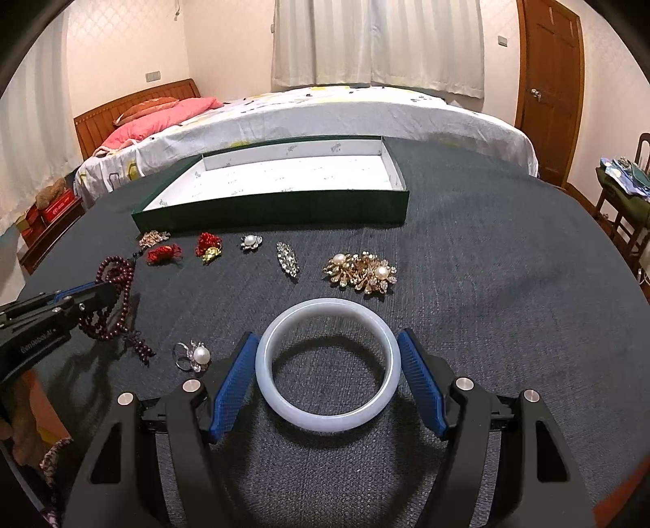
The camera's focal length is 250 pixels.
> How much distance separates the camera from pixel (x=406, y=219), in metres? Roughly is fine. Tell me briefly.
Relative to the camera, pixel (x=406, y=219) sits at a depth of 0.23 metres.
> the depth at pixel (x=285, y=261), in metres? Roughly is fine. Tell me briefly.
Measured from the camera, pixel (x=285, y=261) is 0.19 metres away.
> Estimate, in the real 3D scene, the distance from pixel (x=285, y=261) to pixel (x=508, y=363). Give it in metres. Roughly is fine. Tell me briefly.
A straight line from pixel (x=285, y=261) to pixel (x=508, y=363) would be 0.18 metres long.
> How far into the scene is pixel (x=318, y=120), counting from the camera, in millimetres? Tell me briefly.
From where the picture was taken, pixel (x=318, y=120) is about 553 millimetres away.
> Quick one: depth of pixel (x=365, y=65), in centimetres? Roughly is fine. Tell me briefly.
The camera is separated from pixel (x=365, y=65) by 135 centimetres.
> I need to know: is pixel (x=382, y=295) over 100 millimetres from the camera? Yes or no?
yes
